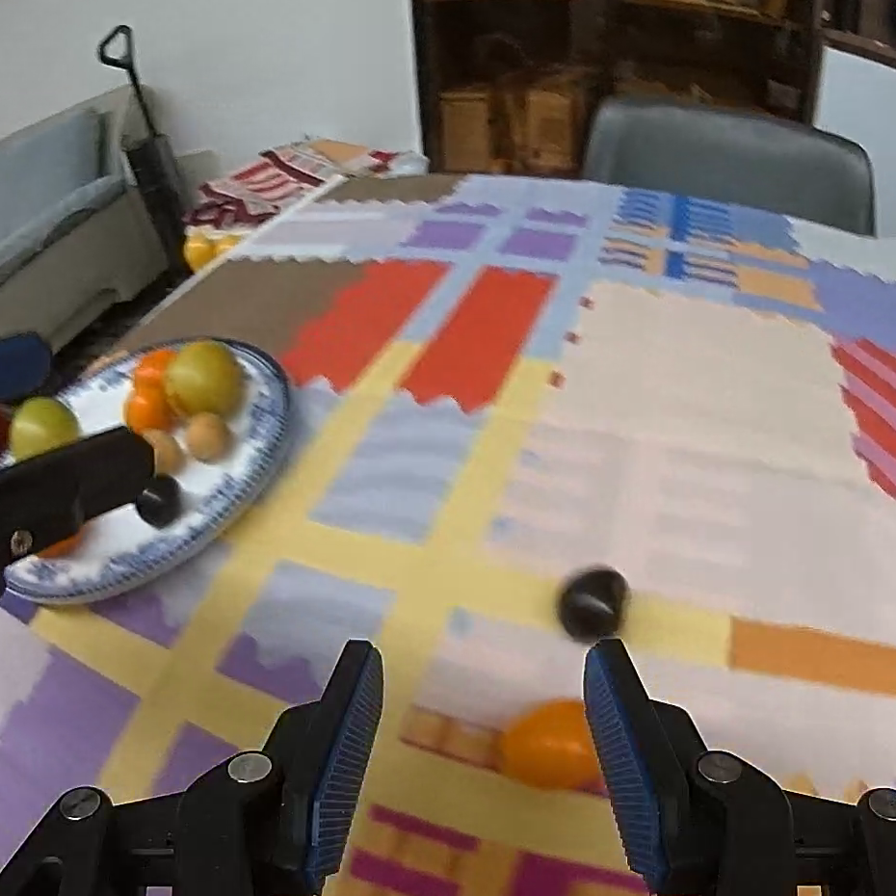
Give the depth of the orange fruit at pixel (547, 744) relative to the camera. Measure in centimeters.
About 17.5 cm from the camera.
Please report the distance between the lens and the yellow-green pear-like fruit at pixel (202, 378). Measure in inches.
11.7 in from the camera.
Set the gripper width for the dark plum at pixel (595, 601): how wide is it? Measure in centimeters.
Around 2.7 cm across.
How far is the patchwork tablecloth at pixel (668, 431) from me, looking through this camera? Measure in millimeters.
311 mm from the camera.
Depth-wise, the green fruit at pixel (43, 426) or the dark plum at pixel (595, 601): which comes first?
It looks like the dark plum is nearer.
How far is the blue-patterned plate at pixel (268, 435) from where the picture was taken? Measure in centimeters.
Close to 30.2 cm.
